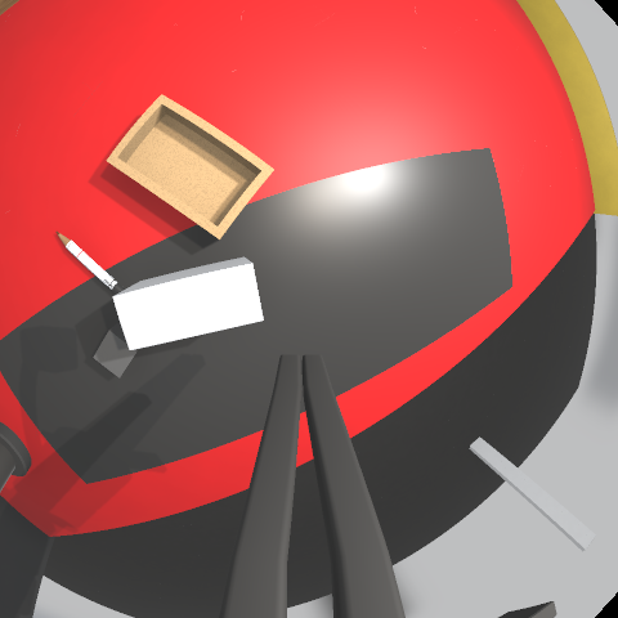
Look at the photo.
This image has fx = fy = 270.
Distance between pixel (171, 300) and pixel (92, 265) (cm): 10.1
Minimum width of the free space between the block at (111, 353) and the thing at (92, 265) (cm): 2.5
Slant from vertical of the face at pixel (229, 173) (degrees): 90
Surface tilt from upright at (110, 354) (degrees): 90
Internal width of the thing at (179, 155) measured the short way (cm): 5.3
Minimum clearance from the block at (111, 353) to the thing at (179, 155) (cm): 11.1
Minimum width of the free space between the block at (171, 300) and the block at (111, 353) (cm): 2.1
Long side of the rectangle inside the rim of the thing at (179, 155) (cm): 9.9
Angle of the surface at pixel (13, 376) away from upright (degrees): 90
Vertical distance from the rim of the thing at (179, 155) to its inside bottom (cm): 1.9
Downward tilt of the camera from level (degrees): 67
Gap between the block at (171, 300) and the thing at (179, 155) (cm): 1.8
